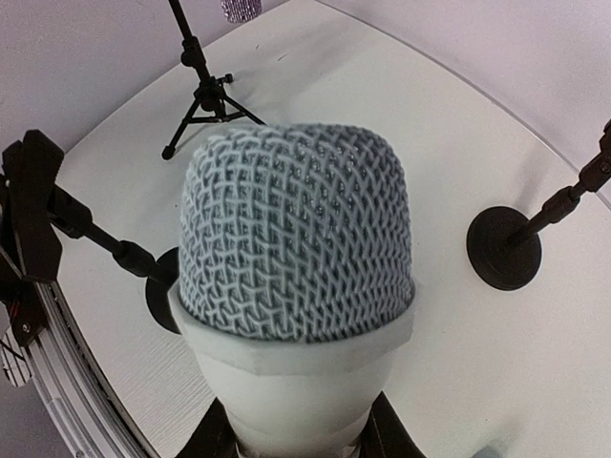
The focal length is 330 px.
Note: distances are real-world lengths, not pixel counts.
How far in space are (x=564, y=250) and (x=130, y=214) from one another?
617 mm

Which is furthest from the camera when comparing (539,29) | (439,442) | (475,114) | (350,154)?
(475,114)

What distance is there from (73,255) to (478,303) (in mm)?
556

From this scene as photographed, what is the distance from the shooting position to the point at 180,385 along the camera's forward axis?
33.6cm

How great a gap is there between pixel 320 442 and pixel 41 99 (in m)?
0.605

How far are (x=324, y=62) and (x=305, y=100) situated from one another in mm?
98

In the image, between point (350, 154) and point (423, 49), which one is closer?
point (350, 154)

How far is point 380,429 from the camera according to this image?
0.197 ft

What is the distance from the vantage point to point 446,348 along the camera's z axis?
1.076 ft

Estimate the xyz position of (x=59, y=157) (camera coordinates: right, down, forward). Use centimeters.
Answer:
(-13.0, -3.9, 14.3)

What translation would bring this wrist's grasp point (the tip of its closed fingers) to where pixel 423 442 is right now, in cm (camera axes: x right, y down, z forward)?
(13.7, 18.1, 19.8)

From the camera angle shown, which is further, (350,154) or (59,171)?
(59,171)

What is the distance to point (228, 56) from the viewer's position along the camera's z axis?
537 millimetres

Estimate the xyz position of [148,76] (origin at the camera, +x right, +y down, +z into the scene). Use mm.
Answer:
(-284, -289, 531)

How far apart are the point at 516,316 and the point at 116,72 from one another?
0.715 m

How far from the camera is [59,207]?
16.1 centimetres

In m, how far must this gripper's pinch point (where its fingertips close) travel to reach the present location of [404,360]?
0.278

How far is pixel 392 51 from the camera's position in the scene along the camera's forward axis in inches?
20.10

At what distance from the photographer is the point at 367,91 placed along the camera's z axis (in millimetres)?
475

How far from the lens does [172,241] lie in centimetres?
40.5

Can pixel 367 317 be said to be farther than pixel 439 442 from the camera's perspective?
No

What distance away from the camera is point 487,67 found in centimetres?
44.4

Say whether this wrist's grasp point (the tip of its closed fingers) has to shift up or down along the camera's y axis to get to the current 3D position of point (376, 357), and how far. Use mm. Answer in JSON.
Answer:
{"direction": "up", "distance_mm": 29}

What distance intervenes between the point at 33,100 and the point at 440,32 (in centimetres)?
69.8

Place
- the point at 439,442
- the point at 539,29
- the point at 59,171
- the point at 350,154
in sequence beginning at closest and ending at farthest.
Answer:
the point at 350,154, the point at 439,442, the point at 539,29, the point at 59,171

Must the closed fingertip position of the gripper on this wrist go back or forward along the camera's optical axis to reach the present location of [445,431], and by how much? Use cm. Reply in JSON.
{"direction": "forward", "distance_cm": 19.9}

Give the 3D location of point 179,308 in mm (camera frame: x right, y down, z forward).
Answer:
(-23, 15, 60)
